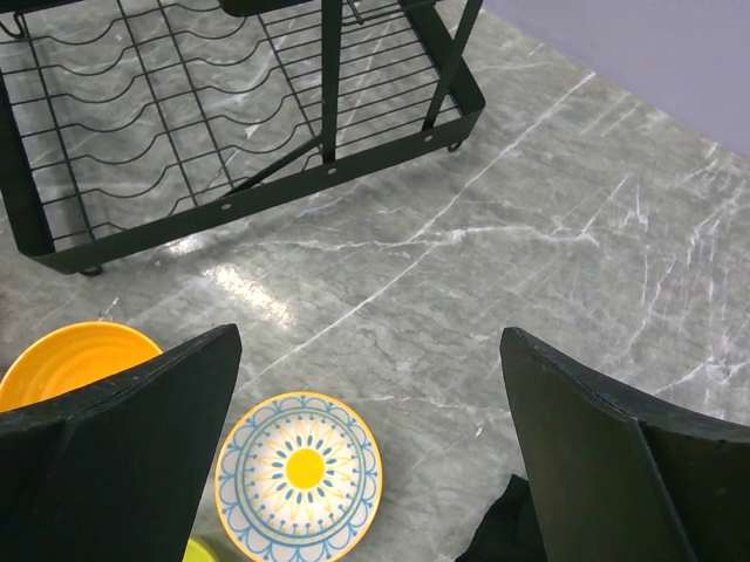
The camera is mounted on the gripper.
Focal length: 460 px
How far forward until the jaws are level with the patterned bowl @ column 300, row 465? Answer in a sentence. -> In the gripper's forward direction, the gap from the tips to the patterned bowl @ column 300, row 465 measures 0.043m.
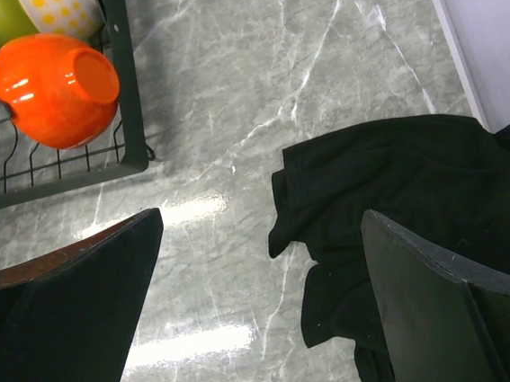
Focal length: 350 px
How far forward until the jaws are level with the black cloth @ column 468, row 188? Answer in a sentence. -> In the gripper's forward direction, the gap from the tips to the black cloth @ column 468, row 188 measures 0.119m.
